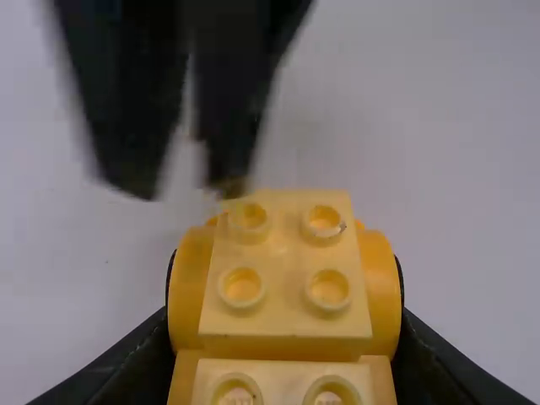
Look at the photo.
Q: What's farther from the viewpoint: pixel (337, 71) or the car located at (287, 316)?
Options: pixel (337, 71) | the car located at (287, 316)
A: pixel (337, 71)
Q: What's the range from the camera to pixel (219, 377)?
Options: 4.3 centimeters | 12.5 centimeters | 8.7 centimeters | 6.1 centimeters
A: 6.1 centimeters
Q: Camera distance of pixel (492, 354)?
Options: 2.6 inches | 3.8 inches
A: 3.8 inches
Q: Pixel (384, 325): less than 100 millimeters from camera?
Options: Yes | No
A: Yes
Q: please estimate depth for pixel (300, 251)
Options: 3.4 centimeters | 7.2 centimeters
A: 7.2 centimeters
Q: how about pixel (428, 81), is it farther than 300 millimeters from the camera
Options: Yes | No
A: No
